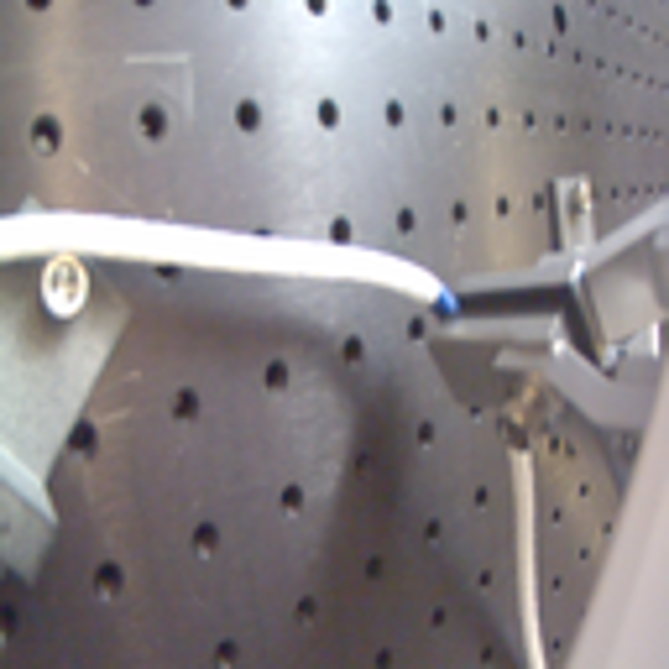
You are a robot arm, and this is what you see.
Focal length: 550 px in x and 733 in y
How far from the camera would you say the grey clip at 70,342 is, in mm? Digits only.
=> 107
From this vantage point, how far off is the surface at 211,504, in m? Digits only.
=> 0.132
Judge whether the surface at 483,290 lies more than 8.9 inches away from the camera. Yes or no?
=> No.
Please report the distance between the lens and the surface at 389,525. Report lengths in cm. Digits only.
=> 16.8
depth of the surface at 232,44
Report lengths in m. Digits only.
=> 0.133
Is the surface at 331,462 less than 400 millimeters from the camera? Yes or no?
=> Yes.
